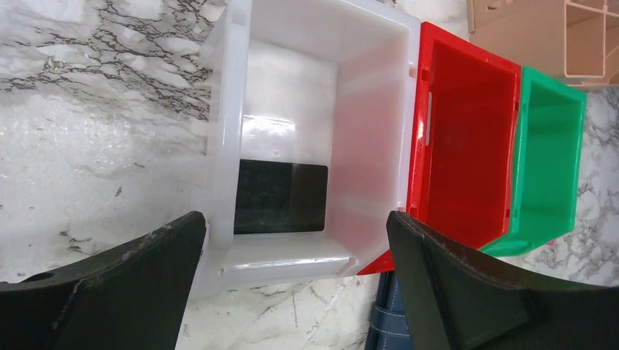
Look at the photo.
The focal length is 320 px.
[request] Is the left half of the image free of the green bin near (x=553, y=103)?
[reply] yes
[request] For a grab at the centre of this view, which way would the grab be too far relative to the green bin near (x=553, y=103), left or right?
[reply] left
